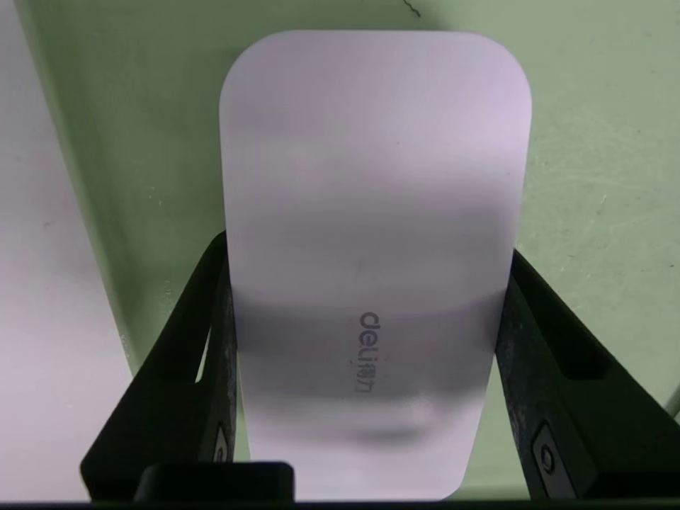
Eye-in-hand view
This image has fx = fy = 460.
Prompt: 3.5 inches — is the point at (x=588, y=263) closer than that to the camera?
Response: nope

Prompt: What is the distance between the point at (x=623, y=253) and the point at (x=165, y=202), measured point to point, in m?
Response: I'd say 0.126 metres.

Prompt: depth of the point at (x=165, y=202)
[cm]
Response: The depth is 11.9 centimetres.

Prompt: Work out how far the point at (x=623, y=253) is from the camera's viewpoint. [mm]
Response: 129 millimetres from the camera.

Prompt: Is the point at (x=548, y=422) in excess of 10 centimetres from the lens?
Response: nope

